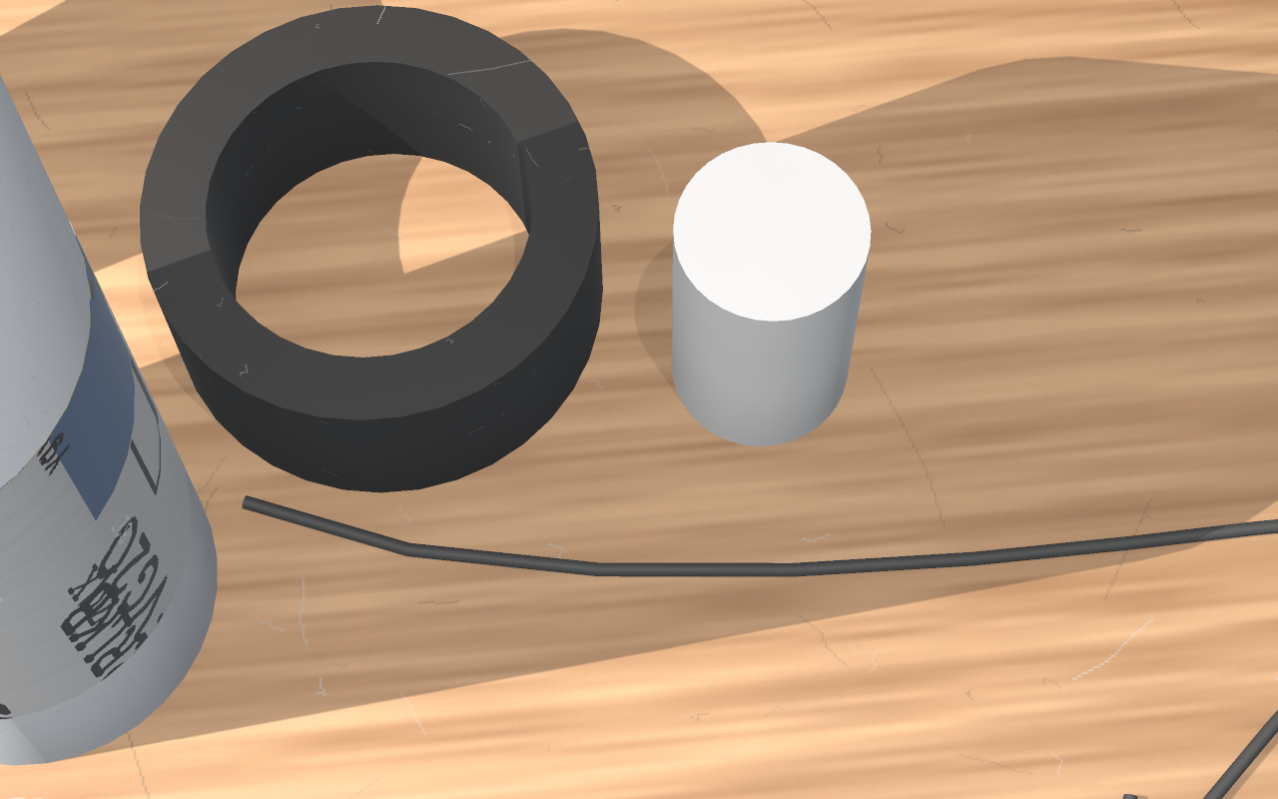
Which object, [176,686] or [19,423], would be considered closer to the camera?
[19,423]

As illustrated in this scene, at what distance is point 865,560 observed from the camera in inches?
25.15

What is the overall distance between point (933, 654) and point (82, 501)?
0.702 ft

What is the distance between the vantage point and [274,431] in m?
0.626

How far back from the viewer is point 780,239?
1.934 ft

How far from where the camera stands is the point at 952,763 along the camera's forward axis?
624 millimetres

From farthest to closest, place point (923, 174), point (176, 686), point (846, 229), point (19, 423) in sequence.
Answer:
1. point (923, 174)
2. point (176, 686)
3. point (846, 229)
4. point (19, 423)

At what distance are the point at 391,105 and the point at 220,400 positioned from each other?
0.282ft

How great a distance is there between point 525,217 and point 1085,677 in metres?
0.176

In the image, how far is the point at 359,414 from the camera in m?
0.605

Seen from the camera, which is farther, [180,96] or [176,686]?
[180,96]

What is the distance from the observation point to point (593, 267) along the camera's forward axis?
0.628 metres

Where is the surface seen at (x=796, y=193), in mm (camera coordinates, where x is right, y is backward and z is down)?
(35, -593, -45)

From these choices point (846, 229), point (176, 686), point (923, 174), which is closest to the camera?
point (846, 229)

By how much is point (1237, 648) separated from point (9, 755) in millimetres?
286

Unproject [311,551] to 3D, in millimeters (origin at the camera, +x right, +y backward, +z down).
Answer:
(-78, -644, 36)

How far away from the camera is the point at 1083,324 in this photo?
0.664m

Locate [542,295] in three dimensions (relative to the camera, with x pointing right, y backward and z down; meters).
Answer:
(-0.022, -0.616, -0.024)

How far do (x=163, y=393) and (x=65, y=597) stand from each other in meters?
0.124

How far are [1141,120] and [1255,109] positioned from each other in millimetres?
29

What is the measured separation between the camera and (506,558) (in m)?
0.639

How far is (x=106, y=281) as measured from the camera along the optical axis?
2.200 feet
